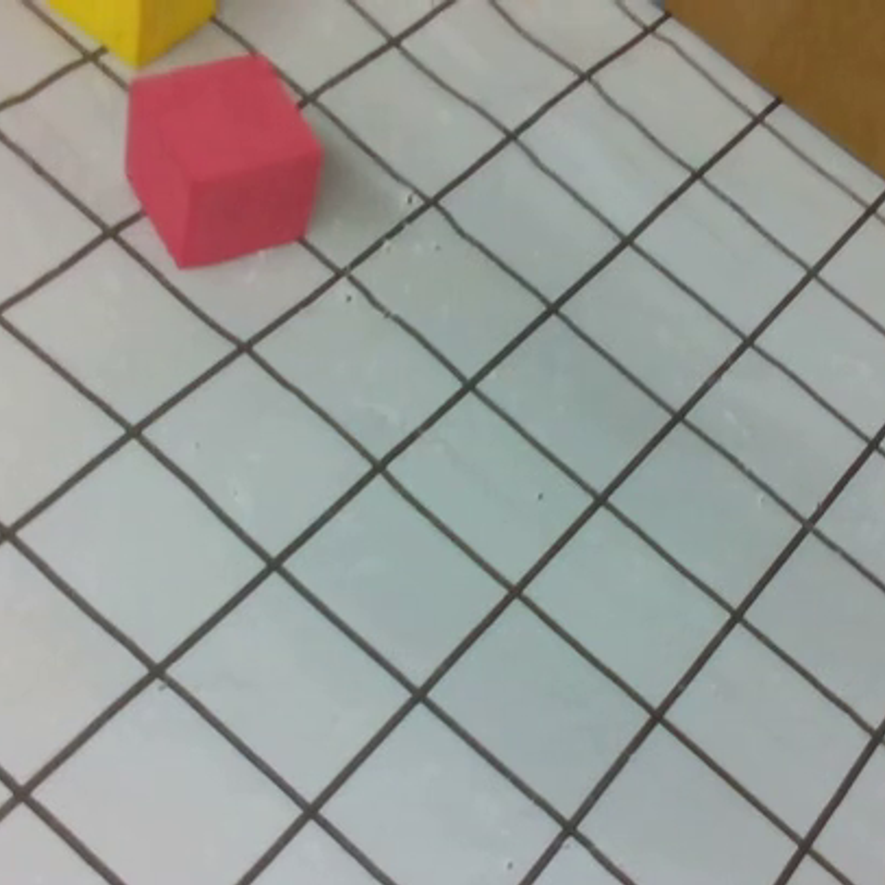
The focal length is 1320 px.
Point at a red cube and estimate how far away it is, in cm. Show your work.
Location: (223, 153)
Opposite edges: (203, 67), (243, 254)
Apparent span = sqrt((243 - 203)**2 + (254 - 67)**2) = 191 px
Actual span ~ 4.9 cm
Distance from the camera = focal length * actual span / apparent span = 1320 * 4.9 / 191 = 33.9 cm
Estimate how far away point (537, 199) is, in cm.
39.0
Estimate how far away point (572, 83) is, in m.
0.415
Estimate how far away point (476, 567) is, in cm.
33.2
